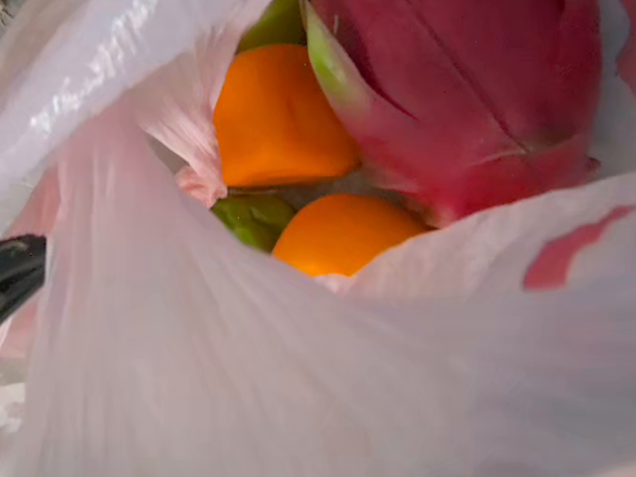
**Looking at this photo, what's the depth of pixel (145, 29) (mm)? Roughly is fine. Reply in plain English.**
Looks like 101 millimeters.

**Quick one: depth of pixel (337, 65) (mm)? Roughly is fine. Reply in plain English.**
202 millimeters.

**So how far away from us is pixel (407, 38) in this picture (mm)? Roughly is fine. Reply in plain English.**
It's 194 millimeters away.

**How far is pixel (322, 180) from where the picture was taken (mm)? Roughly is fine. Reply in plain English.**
Estimated at 284 millimeters.

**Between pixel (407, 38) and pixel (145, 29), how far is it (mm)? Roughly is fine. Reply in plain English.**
Around 110 millimeters, point to point.

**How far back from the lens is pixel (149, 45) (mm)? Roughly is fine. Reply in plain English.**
Estimated at 103 millimeters.

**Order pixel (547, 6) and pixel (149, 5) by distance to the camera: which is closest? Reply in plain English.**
pixel (149, 5)

